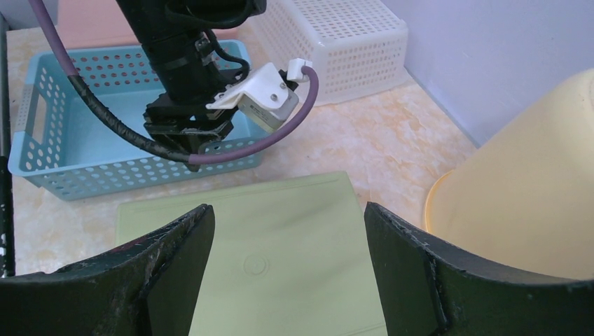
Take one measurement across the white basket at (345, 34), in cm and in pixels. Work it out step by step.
Real span ≈ 26.9 cm
Edges: (267, 52), (405, 52)
Span in the image = 405 − 267 = 138 px
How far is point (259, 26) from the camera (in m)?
0.636
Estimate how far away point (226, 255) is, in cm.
30.7
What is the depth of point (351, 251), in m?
0.327
